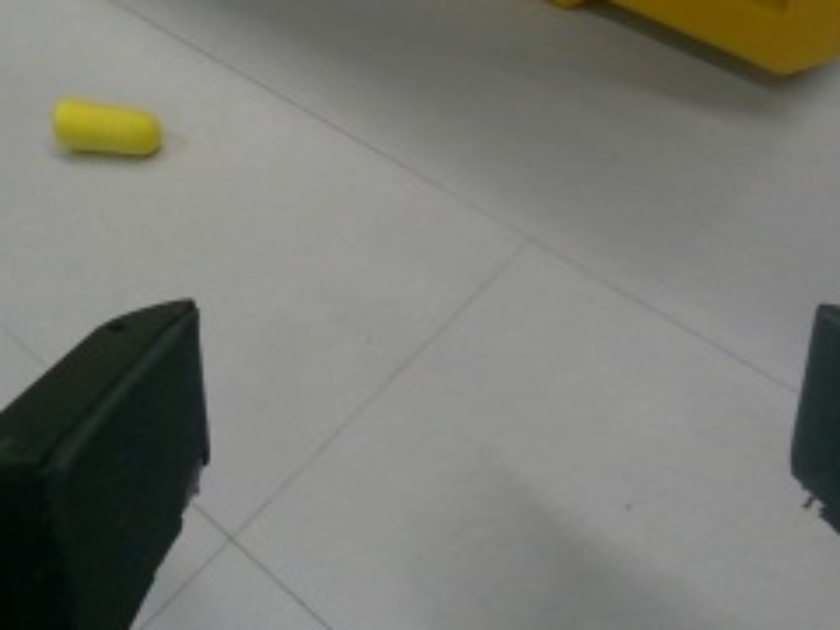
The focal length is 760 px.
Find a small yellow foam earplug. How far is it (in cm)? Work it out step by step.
Pixel: (99, 127)
Opposite edges: (55, 122), (159, 139)
Apparent size = √((159 - 55)² + (139 - 122)²) = 105 px
Actual size ≈ 2.5 cm
Depth = focal length · actual size / apparent size = 760 · 2.5 / 105 = 18.1 cm
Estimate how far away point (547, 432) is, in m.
0.15
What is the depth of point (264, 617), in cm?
12.5
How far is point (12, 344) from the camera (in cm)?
15.7
